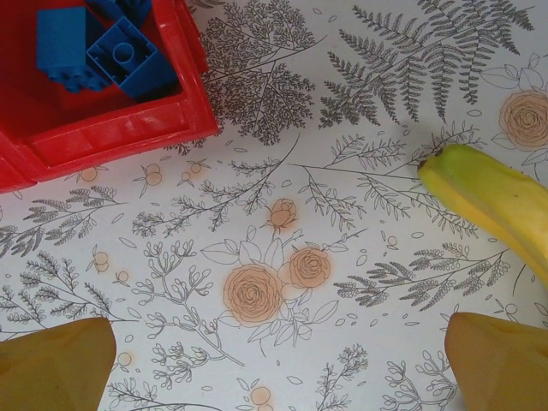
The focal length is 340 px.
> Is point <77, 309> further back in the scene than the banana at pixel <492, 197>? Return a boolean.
True
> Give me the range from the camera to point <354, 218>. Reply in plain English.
The depth of point <354, 218> is 22.0 centimetres.
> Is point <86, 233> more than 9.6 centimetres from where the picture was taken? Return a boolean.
True
